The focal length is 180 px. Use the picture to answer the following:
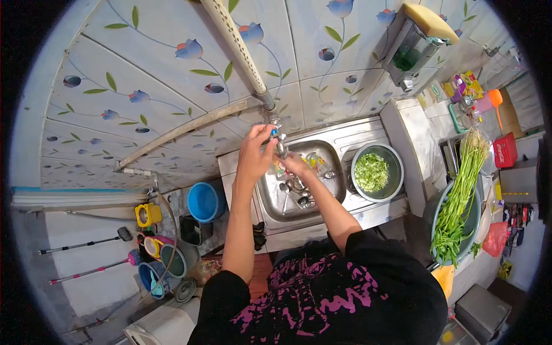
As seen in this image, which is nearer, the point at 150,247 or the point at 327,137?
the point at 327,137

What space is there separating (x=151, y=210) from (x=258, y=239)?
145.6 cm

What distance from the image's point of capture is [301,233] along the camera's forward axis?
74.4 cm

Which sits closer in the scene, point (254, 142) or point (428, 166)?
point (254, 142)

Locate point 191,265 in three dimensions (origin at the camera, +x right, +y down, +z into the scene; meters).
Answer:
(-0.935, 0.903, 1.532)

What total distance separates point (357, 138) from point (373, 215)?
0.355 metres

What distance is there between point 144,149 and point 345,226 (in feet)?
2.080

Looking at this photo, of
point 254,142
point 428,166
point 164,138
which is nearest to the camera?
point 254,142

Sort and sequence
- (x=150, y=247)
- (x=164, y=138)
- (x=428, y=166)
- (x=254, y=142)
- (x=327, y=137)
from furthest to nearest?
(x=150, y=247) → (x=327, y=137) → (x=428, y=166) → (x=164, y=138) → (x=254, y=142)

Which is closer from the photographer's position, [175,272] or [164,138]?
[164,138]

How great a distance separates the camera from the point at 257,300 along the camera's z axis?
29.8cm

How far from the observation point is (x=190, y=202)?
1.285m

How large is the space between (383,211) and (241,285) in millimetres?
776

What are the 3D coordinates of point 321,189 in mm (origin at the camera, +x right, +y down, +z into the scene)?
(110, 26, 467)

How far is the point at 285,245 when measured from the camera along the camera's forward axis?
2.354 ft

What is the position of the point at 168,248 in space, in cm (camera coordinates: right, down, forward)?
(-102.8, 63.2, 128.1)

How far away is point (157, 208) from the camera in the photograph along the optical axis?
158.2 cm

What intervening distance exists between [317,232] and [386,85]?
65.1 cm

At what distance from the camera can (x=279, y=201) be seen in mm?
863

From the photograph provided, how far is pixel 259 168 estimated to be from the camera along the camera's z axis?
15.22 inches

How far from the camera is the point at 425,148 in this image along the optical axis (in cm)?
51.7

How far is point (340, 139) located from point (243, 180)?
0.539m

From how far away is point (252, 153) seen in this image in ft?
1.218
